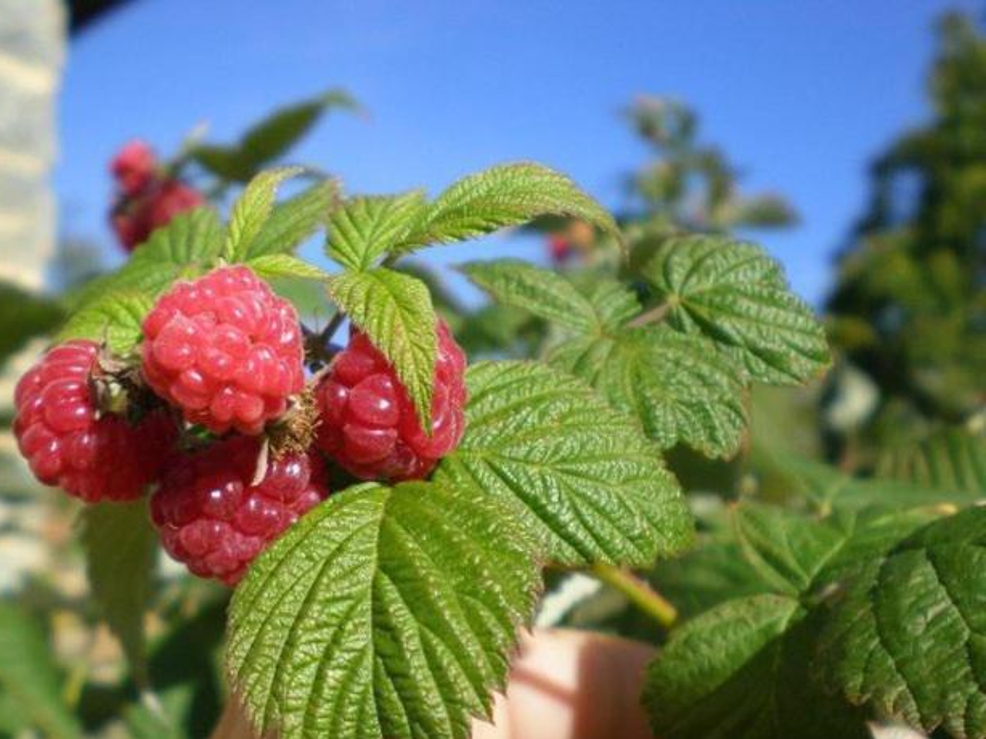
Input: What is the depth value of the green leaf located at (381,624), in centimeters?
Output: 21.1 cm
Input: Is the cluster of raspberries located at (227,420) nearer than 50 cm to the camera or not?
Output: Yes
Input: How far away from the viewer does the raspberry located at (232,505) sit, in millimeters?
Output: 216 mm
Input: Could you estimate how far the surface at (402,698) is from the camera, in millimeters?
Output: 208 mm
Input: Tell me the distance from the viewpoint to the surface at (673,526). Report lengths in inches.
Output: 8.7 in
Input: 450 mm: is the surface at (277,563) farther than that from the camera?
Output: No
